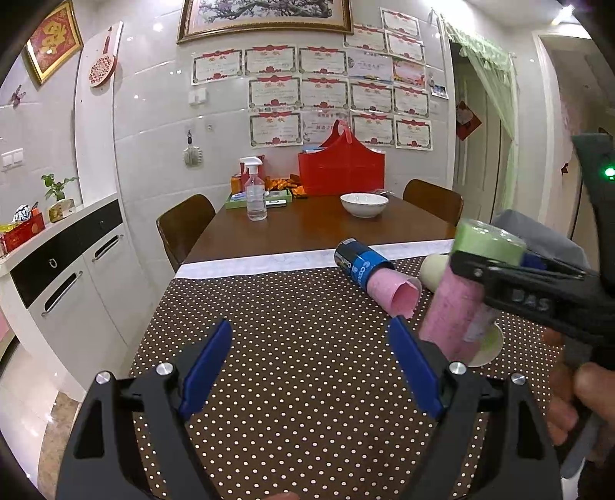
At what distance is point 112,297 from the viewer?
0.924 meters

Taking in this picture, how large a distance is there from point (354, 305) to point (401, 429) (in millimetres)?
214

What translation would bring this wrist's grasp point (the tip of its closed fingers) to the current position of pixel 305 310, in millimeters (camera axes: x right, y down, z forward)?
(-6, 47, 235)

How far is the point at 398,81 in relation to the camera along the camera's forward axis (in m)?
1.035

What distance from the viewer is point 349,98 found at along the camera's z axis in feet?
3.483

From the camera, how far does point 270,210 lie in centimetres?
89.1

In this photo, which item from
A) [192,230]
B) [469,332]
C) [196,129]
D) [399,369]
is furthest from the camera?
[196,129]

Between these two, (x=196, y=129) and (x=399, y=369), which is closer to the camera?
(x=399, y=369)

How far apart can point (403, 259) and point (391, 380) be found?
1.042 feet

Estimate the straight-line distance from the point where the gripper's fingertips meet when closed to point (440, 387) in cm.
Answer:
8.1

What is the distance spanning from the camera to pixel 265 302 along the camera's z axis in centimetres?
38.3

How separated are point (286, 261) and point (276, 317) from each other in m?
0.179

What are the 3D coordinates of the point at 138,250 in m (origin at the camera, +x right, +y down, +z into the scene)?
(-1.091, -0.050, 1.224)

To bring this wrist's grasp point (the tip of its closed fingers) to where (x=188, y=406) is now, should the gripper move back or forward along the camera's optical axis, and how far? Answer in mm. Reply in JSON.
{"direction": "back", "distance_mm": 69}

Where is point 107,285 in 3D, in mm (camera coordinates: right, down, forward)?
(-1053, 146, 897)

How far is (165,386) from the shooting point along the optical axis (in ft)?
0.201

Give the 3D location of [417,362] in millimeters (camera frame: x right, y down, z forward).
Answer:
(44, 42, 82)

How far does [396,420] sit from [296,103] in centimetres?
129.7

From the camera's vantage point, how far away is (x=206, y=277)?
458mm

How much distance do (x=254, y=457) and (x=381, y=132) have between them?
1433 millimetres

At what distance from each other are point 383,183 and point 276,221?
645 mm

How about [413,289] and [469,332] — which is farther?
[413,289]

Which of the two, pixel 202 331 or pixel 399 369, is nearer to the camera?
pixel 399 369

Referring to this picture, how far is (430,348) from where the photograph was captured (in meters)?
0.085

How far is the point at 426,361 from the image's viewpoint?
0.078 m

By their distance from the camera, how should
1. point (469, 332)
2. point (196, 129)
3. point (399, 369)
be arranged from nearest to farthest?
point (469, 332)
point (399, 369)
point (196, 129)

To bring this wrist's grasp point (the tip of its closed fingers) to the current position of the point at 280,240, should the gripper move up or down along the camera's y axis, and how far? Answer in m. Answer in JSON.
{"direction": "up", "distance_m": 0.081}
